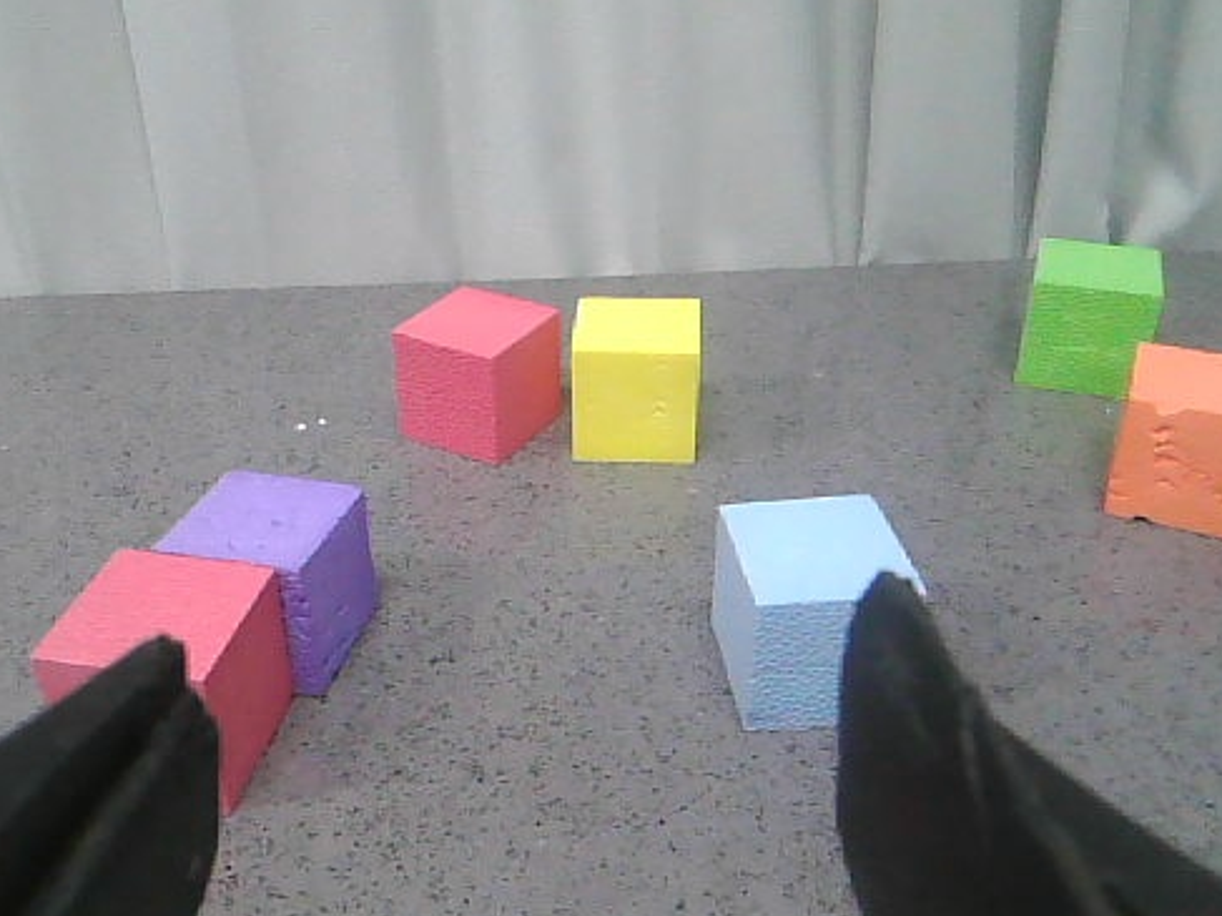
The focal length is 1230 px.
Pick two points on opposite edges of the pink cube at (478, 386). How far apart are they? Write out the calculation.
Real span ≈ 8.8 cm
Endpoints: (478, 289), (478, 458)
Apparent span = 458 - 289 = 169 px
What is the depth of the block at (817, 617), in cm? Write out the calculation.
Real span ≈ 8.1 cm
Endpoints: (808, 500), (826, 723)
Apparent span = √((826 - 808)² + (723 - 500)²) = 224 px
Distance = focal length · real span / apparent span = 1230 · 8.1 / 224 = 44.5 cm
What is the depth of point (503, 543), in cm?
54.8
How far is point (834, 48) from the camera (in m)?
0.732
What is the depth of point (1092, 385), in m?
0.642
